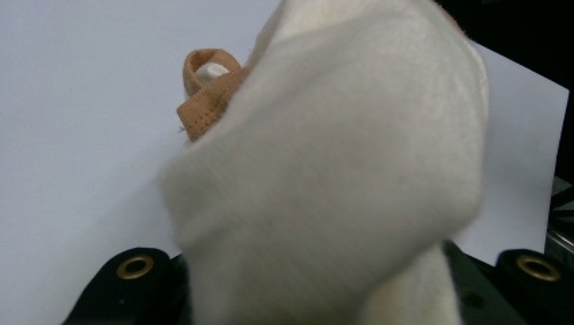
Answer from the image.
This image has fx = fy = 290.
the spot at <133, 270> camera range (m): 0.069
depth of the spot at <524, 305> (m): 0.060
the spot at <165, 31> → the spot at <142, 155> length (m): 0.124
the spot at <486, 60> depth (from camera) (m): 0.325
